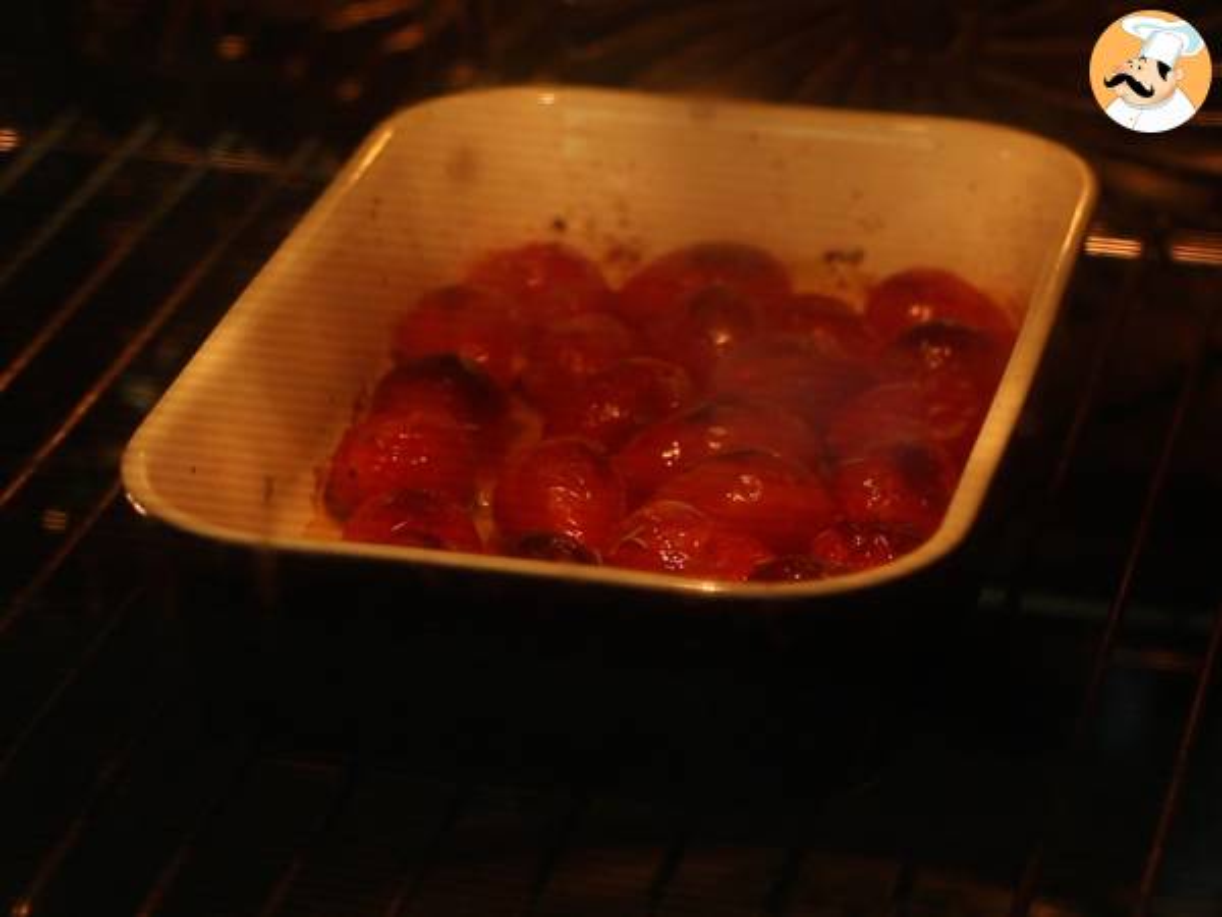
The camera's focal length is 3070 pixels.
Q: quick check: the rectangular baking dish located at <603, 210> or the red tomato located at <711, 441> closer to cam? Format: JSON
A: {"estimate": "red tomato"}
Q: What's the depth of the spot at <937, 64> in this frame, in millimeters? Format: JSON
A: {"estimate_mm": 722}
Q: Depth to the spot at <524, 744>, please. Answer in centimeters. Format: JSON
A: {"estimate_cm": 57.3}
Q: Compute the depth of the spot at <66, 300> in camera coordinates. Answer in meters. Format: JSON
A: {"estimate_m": 0.704}
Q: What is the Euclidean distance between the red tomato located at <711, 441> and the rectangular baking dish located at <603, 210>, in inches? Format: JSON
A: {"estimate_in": 4.6}
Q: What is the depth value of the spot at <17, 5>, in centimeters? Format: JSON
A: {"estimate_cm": 74.2}
